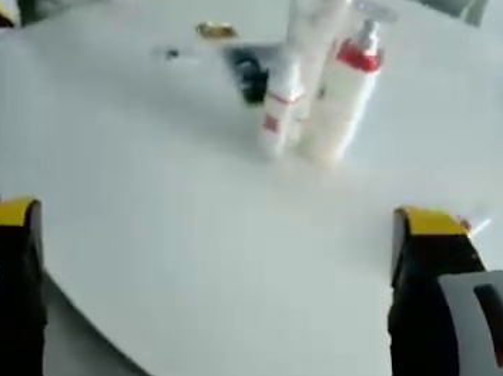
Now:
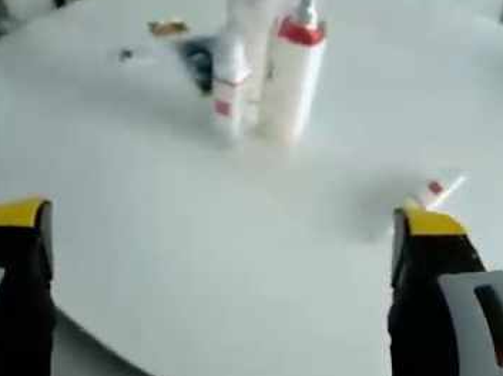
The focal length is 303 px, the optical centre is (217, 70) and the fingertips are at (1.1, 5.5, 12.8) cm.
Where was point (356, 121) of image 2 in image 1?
[396, 150]
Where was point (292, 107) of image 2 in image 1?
[339, 129]
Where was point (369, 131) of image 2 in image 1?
[407, 162]
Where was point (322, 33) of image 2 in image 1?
[380, 60]
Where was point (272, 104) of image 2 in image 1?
[318, 124]
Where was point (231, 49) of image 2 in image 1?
[288, 66]
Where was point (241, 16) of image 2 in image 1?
[301, 33]
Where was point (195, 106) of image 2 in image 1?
[239, 116]
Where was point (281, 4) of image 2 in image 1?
[343, 26]
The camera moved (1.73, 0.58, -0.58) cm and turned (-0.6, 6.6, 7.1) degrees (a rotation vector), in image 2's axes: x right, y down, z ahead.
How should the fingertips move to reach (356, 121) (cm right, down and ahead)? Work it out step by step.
In image 1: (396, 150)
Lens distortion: too large to triangulate
Depth ≈ 33.6 cm
Right of the camera ≈ 16.9 cm
Down from the camera ≈ 6.2 cm
Offset = (right, down, depth) - fingertips = (16.9, 6.2, 33.6) - (1.1, 5.5, 12.8) = (15.8, 0.7, 20.8) cm
Between the fingers? no
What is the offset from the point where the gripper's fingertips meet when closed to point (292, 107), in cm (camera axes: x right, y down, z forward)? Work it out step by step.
In image 1: (339, 129)
Lens distortion: too large to triangulate
Depth ≈ 27.9 cm
Right of the camera ≈ 7.2 cm
Down from the camera ≈ 3.5 cm
Offset = (right, down, depth) - fingertips = (7.2, 3.5, 27.9) - (1.1, 5.5, 12.8) = (6.1, -2.0, 15.1) cm
Between the fingers? no
